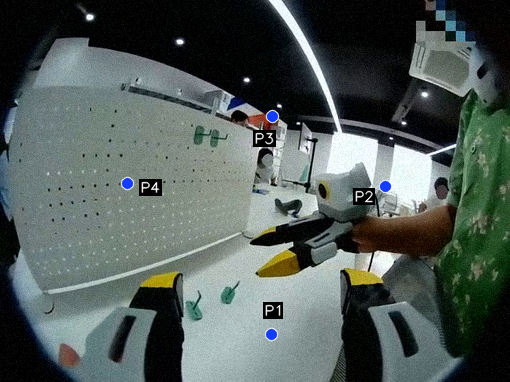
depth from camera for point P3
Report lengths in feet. 16.4 feet
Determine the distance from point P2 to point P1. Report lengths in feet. 19.1 feet
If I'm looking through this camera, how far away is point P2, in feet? 14.3 feet
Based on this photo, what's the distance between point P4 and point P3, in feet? 17.8 feet
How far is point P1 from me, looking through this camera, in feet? 0.7 feet
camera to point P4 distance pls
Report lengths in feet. 0.8 feet
